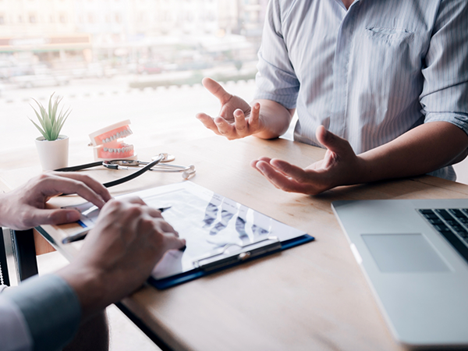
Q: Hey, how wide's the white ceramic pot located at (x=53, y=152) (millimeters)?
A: The white ceramic pot located at (x=53, y=152): about 53 mm.
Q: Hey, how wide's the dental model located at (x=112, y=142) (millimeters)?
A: The dental model located at (x=112, y=142): about 65 mm.
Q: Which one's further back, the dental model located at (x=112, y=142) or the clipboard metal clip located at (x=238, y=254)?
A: The dental model is deeper.
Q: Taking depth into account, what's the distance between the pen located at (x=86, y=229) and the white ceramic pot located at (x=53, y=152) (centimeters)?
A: Somewhere around 29.8 cm.
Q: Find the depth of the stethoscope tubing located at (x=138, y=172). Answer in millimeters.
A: 941 mm from the camera.
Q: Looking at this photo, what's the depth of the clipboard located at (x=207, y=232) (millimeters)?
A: It's roughly 746 mm from the lens.
